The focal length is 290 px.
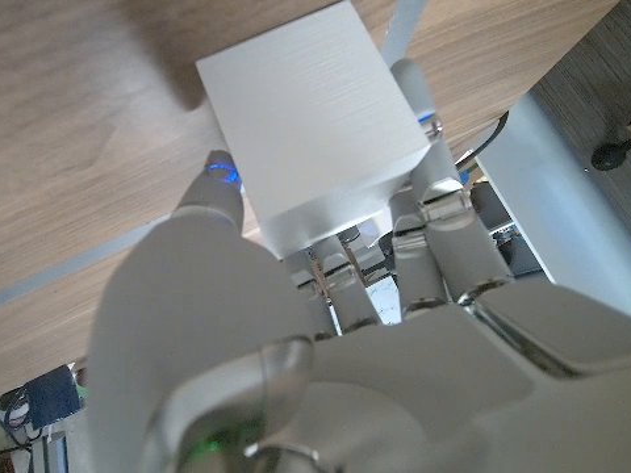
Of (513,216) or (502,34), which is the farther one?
(513,216)

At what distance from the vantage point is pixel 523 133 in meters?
1.399

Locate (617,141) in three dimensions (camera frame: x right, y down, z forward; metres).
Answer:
(1.087, -0.314, 1.182)

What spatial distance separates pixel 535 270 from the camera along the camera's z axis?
6.141 ft

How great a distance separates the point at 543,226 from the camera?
133.0 centimetres

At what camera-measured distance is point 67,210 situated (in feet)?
0.461

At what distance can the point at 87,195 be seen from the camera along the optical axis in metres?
0.138

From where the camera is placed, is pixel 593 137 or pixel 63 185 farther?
pixel 593 137

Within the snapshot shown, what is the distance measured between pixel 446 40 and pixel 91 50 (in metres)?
0.180

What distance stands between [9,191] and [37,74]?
0.059 meters

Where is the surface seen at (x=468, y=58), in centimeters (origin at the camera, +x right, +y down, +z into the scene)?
(10.3, -11.1, 21.4)

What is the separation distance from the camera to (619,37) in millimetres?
1103

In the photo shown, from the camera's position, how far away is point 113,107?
0.108 m

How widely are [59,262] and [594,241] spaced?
174.5 cm

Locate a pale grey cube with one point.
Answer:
(312, 125)

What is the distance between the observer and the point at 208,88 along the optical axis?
0.334 feet

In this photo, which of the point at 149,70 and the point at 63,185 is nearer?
the point at 149,70

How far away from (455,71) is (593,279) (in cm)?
149.4
